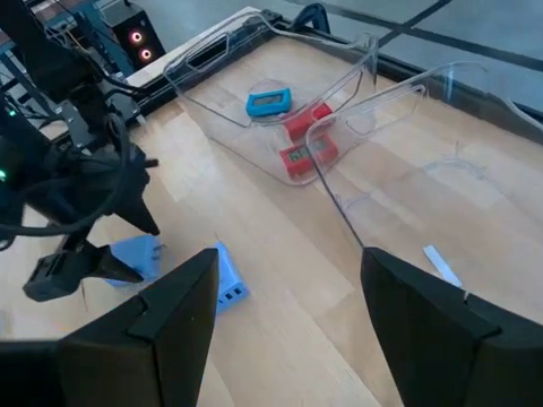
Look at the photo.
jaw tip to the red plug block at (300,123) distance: 392 mm
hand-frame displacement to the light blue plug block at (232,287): Left by 37 mm; down by 144 mm; forward by 202 mm
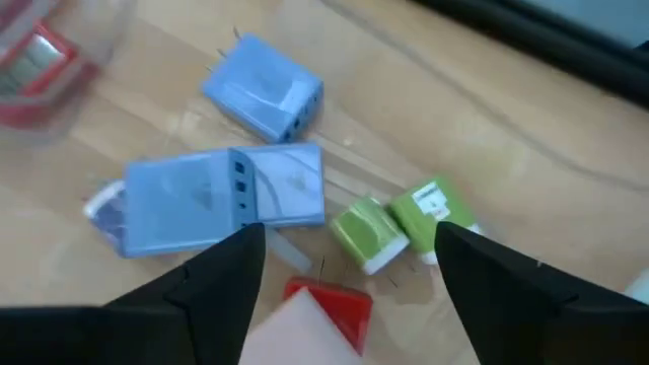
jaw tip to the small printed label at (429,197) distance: 73 mm
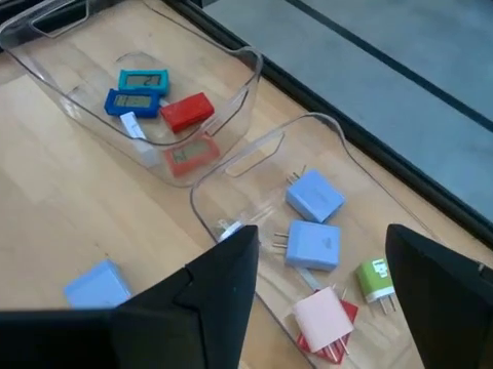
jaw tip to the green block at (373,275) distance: 261 mm
